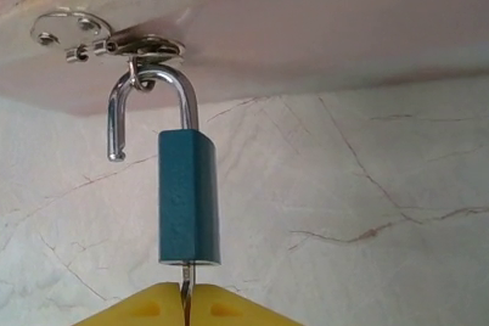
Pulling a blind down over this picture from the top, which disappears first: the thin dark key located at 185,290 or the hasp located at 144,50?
the hasp
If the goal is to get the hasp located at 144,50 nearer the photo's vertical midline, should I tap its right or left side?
left
